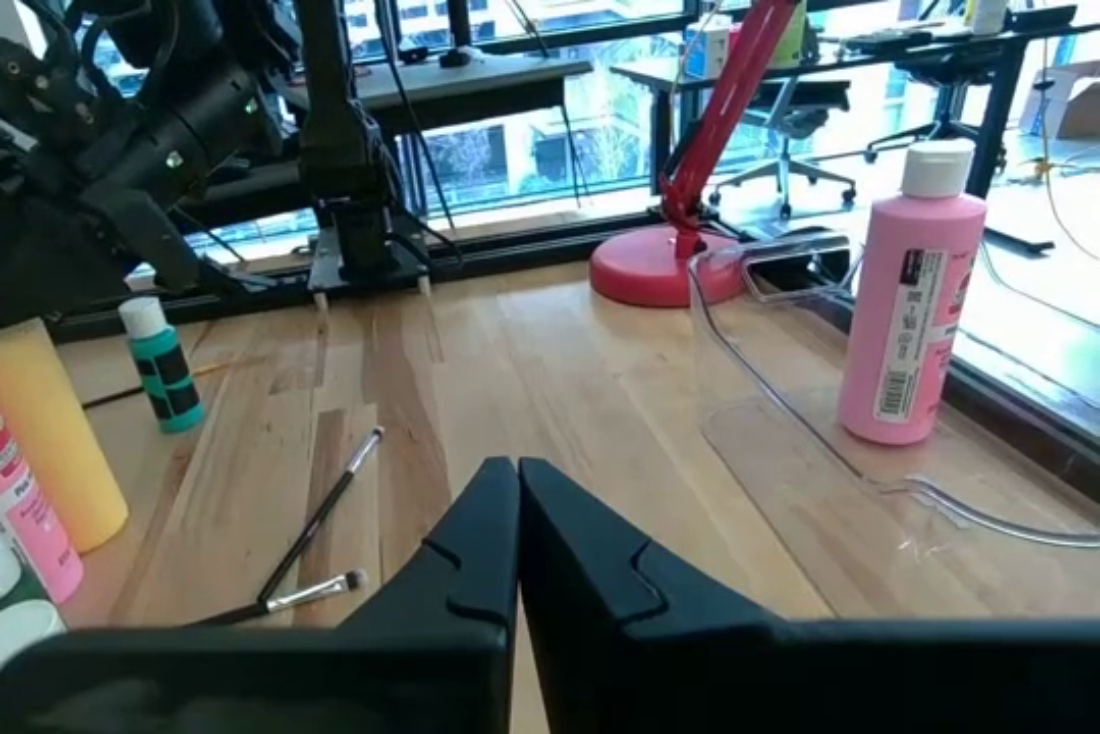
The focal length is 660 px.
Quick question, how long is the pink paint bottle at column 925, row 223 (millimetres)? Just the number. Answer: 167
Camera-to-red lamp range (millimetres)? Just the number. Answer: 616
